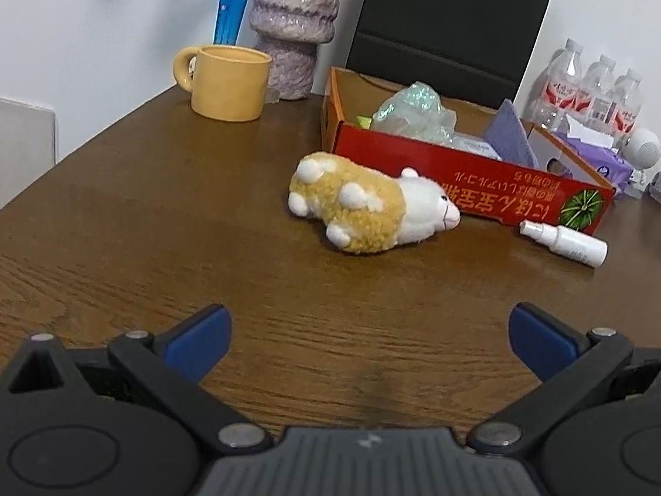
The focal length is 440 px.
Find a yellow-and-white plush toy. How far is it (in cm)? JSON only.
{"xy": [370, 211], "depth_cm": 30.3}
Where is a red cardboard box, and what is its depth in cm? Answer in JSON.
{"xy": [490, 188], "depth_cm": 42.5}
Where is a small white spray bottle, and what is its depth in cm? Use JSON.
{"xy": [568, 244], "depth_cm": 41.3}
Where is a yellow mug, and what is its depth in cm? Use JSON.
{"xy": [227, 85], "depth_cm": 47.9}
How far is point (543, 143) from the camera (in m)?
0.61
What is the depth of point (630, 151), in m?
0.73
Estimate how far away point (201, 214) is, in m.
0.32
